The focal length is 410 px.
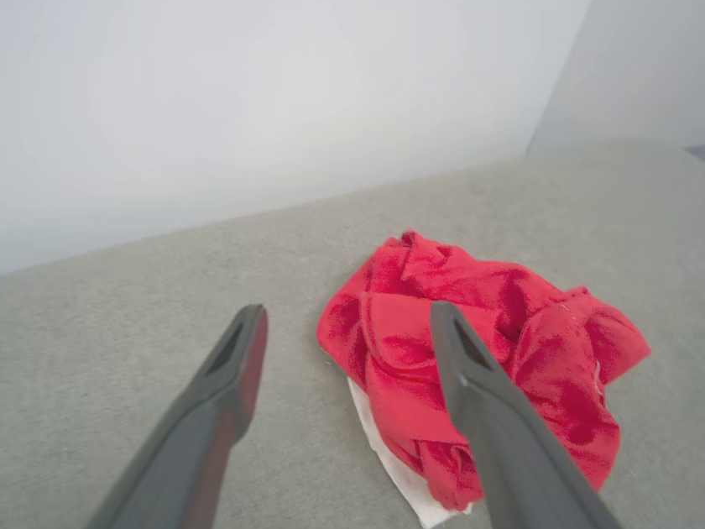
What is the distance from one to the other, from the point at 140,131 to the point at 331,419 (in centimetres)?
37.1

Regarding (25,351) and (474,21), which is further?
(474,21)

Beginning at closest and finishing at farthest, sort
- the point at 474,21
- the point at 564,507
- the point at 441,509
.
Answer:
the point at 564,507 → the point at 441,509 → the point at 474,21

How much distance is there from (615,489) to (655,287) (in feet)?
0.673

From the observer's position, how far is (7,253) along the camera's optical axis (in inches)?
18.80

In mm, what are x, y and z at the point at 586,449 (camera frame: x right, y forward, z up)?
(119, 210, -94)

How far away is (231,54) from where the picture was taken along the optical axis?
1.413 feet

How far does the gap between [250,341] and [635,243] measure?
46.1 centimetres

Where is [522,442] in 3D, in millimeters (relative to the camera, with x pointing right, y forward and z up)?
(27, 65, -28)

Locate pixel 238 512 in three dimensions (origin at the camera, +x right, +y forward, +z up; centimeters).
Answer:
(-6.7, 24.8, -14.7)

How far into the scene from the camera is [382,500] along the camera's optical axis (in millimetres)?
256

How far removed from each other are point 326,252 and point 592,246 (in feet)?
0.883

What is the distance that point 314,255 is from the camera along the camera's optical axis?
38.7 cm

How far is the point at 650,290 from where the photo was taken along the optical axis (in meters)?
0.381

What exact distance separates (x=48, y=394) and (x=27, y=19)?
0.311 meters

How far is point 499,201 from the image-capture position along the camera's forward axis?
453 mm

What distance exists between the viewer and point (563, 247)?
1.342 ft

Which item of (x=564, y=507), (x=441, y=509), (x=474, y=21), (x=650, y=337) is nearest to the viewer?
(x=564, y=507)

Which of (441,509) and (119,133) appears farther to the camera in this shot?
(119,133)

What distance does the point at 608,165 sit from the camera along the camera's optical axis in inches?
20.28

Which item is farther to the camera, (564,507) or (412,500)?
(412,500)

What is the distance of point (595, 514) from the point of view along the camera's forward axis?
5.4cm

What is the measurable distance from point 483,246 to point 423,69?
293mm
